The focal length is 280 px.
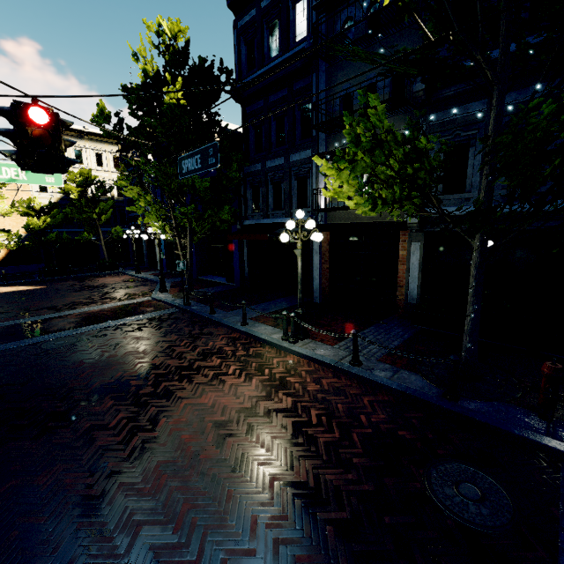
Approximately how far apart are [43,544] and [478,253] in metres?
7.65

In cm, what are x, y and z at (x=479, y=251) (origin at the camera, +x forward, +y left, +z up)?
(545, -382, 59)

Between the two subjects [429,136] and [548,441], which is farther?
[429,136]

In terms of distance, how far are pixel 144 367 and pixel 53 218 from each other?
20.5 m

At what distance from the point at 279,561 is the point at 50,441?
4.15 metres

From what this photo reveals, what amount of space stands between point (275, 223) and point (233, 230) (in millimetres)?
3433

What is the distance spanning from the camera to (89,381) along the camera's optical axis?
6.46 m

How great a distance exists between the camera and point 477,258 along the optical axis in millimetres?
5500

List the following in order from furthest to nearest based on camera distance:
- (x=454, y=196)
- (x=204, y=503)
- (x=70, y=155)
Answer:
1. (x=70, y=155)
2. (x=454, y=196)
3. (x=204, y=503)

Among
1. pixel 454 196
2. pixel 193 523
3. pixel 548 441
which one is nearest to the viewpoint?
pixel 193 523

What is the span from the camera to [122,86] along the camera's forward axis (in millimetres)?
12242

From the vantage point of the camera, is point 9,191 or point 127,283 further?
point 9,191

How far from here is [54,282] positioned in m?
20.0

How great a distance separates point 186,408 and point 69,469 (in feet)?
6.02

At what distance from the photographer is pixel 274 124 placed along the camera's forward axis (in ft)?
45.1

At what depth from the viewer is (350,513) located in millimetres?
3334

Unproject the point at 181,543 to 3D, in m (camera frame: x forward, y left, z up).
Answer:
(3.05, 1.09, -2.83)

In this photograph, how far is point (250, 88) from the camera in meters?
13.8

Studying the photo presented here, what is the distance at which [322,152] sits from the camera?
11367mm

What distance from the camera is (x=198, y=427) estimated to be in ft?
15.9

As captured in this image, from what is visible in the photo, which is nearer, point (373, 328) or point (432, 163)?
point (432, 163)

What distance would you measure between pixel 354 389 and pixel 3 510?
554cm

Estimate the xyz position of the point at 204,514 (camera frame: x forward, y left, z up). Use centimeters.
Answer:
(336, 93, -277)
